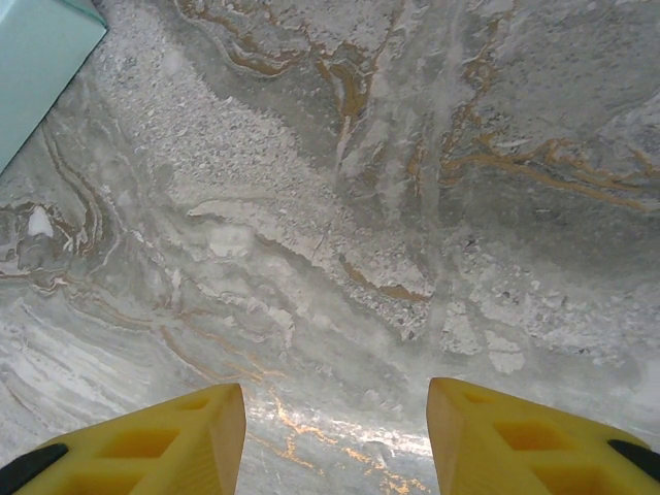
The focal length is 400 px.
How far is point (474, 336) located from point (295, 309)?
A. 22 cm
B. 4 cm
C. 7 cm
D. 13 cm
C
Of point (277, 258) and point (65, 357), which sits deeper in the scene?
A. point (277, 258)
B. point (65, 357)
B
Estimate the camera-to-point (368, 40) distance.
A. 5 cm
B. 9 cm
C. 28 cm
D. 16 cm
D
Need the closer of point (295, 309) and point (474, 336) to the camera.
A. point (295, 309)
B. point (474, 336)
B
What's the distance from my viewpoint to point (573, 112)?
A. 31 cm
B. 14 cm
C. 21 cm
B
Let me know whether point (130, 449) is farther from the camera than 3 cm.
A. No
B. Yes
B
